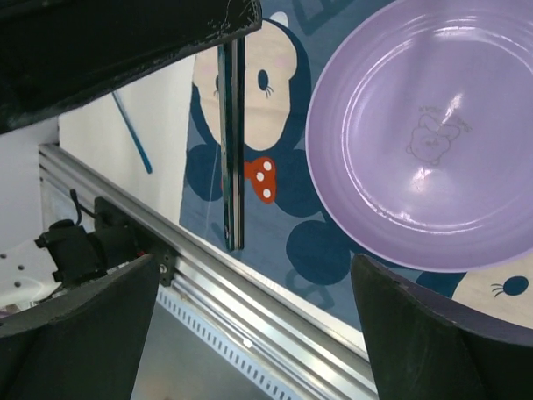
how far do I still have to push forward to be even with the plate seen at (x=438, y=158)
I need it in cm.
12.2 centimeters
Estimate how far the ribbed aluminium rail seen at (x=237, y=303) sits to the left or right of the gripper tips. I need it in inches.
left by 1.2 inches
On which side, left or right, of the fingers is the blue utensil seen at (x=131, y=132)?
left
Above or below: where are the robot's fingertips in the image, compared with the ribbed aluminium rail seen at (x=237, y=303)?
above
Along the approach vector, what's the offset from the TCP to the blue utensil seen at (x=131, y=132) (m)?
0.322 meters
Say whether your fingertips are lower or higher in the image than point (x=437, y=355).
higher
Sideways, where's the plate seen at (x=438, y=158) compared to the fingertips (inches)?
right by 5.5 inches
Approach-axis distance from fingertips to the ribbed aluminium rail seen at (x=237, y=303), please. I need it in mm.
121 millimeters
